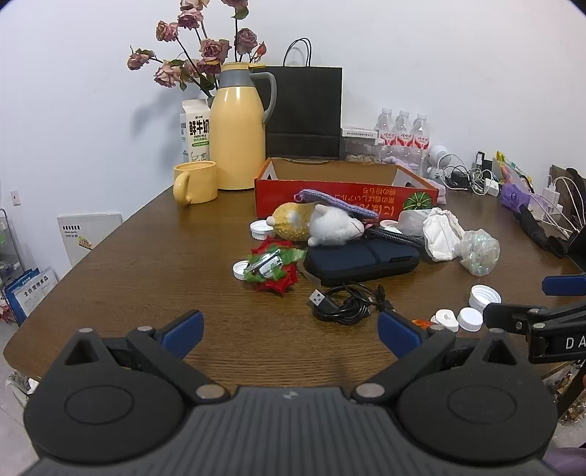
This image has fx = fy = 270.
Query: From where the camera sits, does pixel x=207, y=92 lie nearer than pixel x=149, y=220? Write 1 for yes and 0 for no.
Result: 0
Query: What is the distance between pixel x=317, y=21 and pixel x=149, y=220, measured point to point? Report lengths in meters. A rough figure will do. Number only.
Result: 0.77
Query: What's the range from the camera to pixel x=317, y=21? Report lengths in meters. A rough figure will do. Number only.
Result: 0.65
